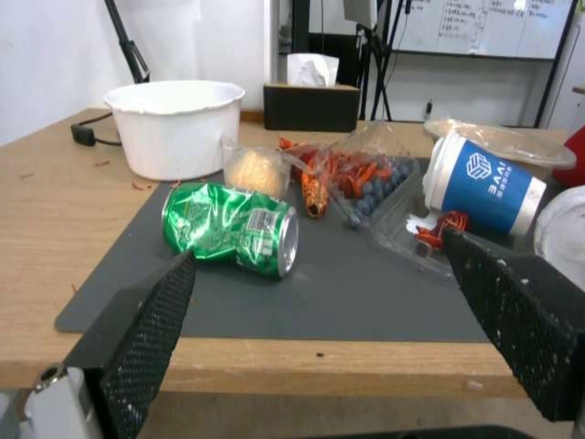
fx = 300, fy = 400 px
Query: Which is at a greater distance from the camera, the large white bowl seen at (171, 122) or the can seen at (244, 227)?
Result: The large white bowl
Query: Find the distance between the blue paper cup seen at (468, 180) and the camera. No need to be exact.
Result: 37 cm
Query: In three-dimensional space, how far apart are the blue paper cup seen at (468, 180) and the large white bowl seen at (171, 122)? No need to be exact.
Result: 40 cm
